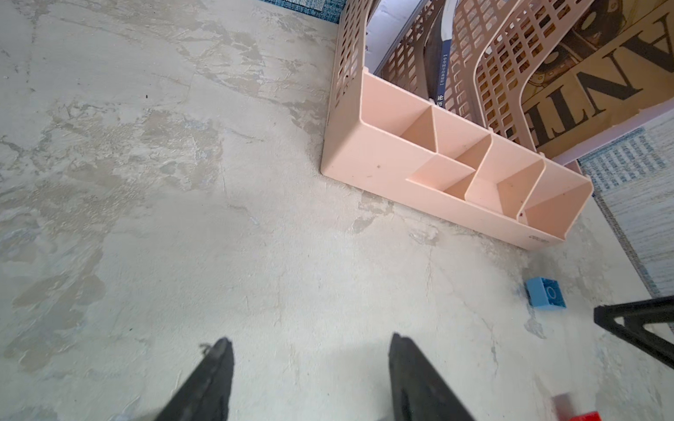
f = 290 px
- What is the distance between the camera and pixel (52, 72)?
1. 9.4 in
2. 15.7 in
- 1
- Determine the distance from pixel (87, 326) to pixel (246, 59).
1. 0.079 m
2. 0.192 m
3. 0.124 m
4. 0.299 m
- 4
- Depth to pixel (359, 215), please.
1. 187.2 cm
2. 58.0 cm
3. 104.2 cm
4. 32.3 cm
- 4
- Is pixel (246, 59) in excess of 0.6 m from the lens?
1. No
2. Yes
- 1
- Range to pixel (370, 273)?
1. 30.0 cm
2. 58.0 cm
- 1
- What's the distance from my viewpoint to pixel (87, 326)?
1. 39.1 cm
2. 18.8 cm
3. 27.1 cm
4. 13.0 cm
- 2
